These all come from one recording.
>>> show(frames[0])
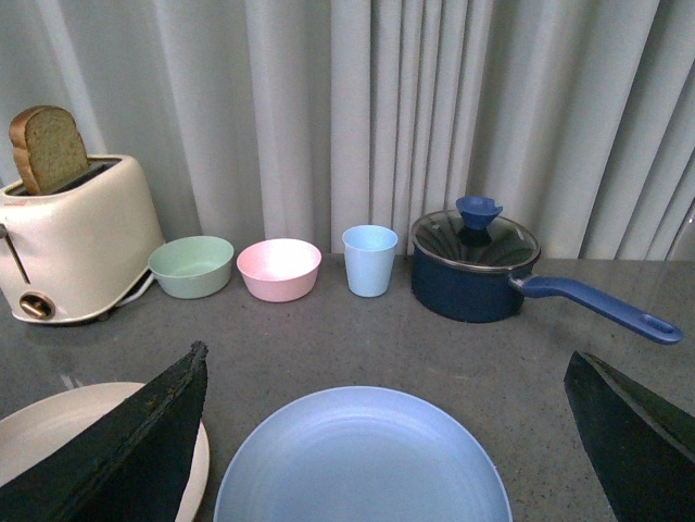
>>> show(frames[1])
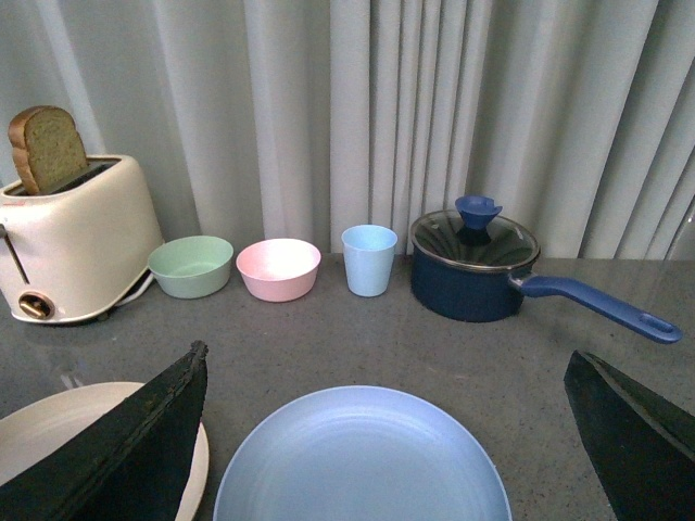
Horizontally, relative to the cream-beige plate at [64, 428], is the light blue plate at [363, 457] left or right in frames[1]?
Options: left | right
right
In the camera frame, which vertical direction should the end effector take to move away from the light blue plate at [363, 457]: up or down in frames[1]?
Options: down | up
up
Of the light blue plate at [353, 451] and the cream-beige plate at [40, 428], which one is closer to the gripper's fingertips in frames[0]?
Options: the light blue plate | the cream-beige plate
the light blue plate
